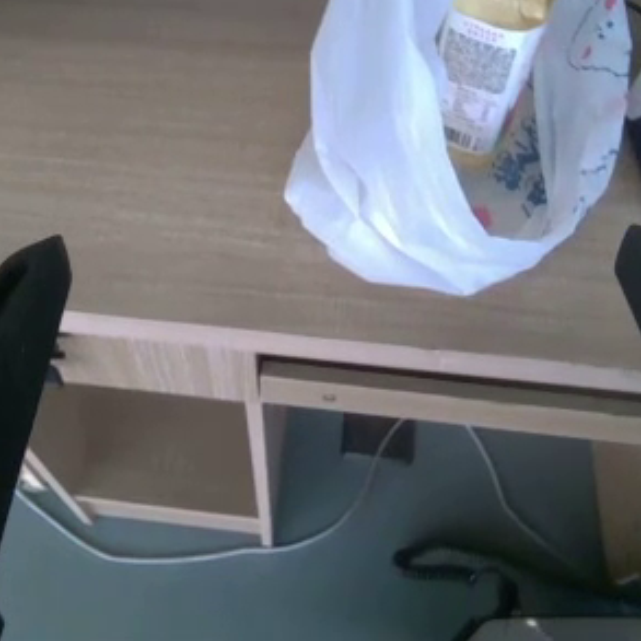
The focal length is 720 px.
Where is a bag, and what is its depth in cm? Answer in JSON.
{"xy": [421, 230], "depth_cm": 39.5}
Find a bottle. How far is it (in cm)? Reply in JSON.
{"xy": [495, 25], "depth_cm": 43.0}
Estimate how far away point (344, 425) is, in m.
1.158
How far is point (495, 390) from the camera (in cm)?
52.3
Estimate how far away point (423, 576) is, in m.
1.021
